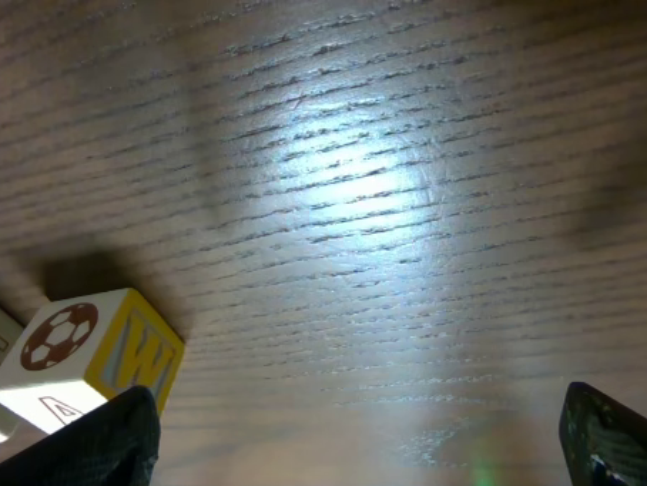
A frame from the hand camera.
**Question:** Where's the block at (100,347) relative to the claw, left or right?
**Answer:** Left

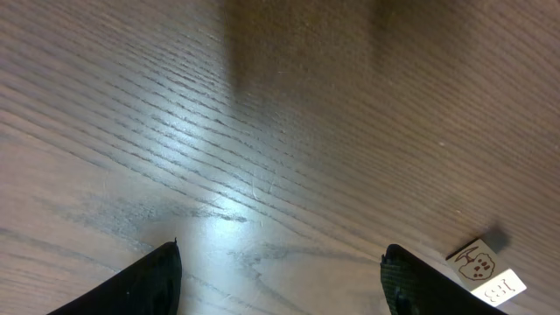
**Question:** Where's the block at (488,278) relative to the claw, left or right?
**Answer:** Right

